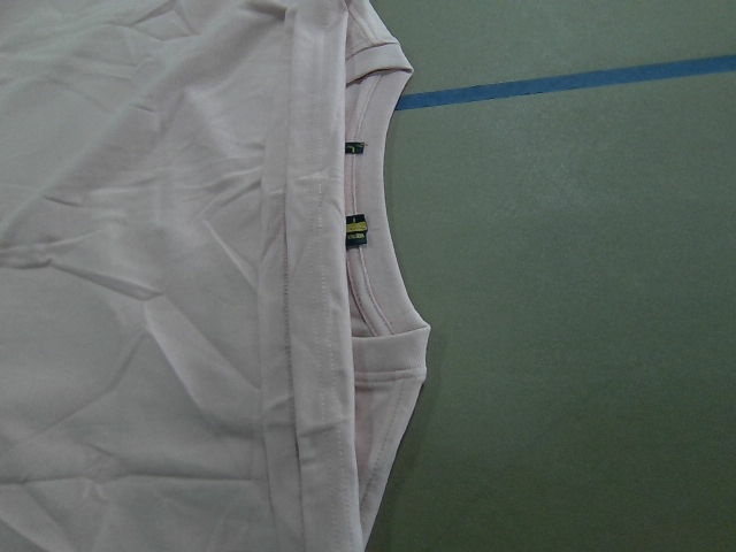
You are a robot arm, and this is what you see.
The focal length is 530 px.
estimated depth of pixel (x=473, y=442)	228mm
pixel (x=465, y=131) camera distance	285mm
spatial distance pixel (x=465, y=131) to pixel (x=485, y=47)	57mm
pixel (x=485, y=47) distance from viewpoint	303mm
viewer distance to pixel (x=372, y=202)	278mm
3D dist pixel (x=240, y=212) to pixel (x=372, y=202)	71mm
